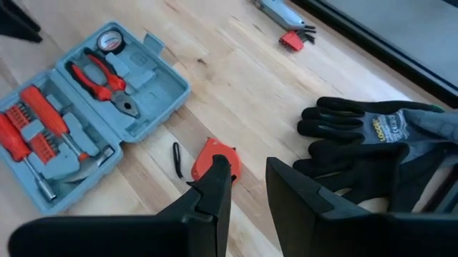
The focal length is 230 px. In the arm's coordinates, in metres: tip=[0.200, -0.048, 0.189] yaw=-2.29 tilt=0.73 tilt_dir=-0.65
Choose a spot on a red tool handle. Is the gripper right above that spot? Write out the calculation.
Red tool handle: pixel (32, 97)
Going straight down, the gripper lands at: (246, 200)
Error right in the picture ≈ -0.293 m
Error up in the picture ≈ 0.134 m
Picture right, in the arm's axes = (cos(yaw), sin(yaw)) = (cos(-2.29), sin(-2.29)) = (-0.659, -0.752)
Picture up, in the arm's axes = (-sin(yaw), cos(yaw)) = (0.752, -0.659)
Move = error right · picture right + error up · picture up = -0.293 · (-0.659, -0.752) + 0.134 · (0.752, -0.659) = (0.294, 0.132) m
Target = tip + move = (0.200, -0.048) + (0.294, 0.132) = (0.494, 0.084) m
Distance to move = √(0.294² + 0.132²) = 0.322 m
Lined up (within 0.02 m)? 0.322 ≥ 0.02, so no
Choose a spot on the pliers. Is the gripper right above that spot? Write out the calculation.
Pliers: pixel (113, 95)
Going straight down, the gripper lands at: (246, 200)
Error right in the picture ≈ -0.191 m
Error up in the picture ≈ 0.147 m
Picture right, in the arm's axes = (cos(yaw), sin(yaw)) = (cos(-2.29), sin(-2.29)) = (-0.659, -0.752)
Picture up, in the arm's axes = (-sin(yaw), cos(yaw)) = (0.752, -0.659)
Move = error right · picture right + error up · picture up = -0.191 · (-0.659, -0.752) + 0.147 · (0.752, -0.659) = (0.236, 0.047) m
Target = tip + move = (0.200, -0.048) + (0.236, 0.047) = (0.436, -0.001) m
Distance to move = √(0.236² + 0.047²) = 0.241 m
Lined up (within 0.02 m)? 0.241 ≥ 0.02, so no
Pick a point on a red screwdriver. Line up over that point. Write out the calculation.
Red screwdriver: pixel (11, 141)
Going straight down, the gripper lands at: (246, 200)
Error right in the picture ≈ -0.313 m
Error up in the picture ≈ 0.073 m
Picture right, in the arm's axes = (cos(yaw), sin(yaw)) = (cos(-2.29), sin(-2.29)) = (-0.659, -0.752)
Picture up, in the arm's axes = (-sin(yaw), cos(yaw)) = (0.752, -0.659)
Move = error right · picture right + error up · picture up = -0.313 · (-0.659, -0.752) + 0.073 · (0.752, -0.659) = (0.261, 0.187) m
Target = tip + move = (0.200, -0.048) + (0.261, 0.187) = (0.461, 0.139) m
Distance to move = √(0.261² + 0.187²) = 0.321 m
Lined up before the move (within 0.02 m)? 0.321 ≥ 0.02, so no
